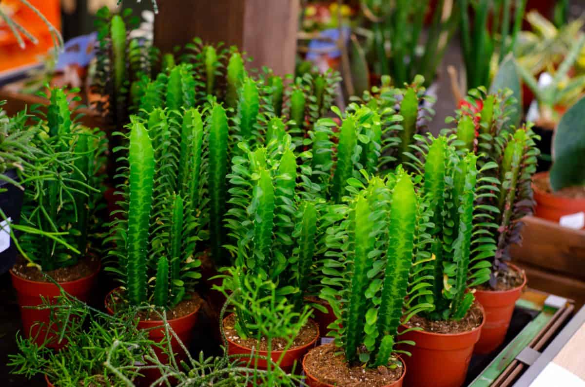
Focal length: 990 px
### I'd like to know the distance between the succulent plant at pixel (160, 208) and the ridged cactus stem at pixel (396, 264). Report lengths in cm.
28.5 cm

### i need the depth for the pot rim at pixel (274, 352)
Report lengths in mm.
1023 mm

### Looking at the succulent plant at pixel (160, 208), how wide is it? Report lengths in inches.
3.7 in

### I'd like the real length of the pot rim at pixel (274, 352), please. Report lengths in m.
0.097 m

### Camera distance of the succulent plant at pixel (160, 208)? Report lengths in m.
1.109 m

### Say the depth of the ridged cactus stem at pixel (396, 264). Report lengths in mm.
990 mm

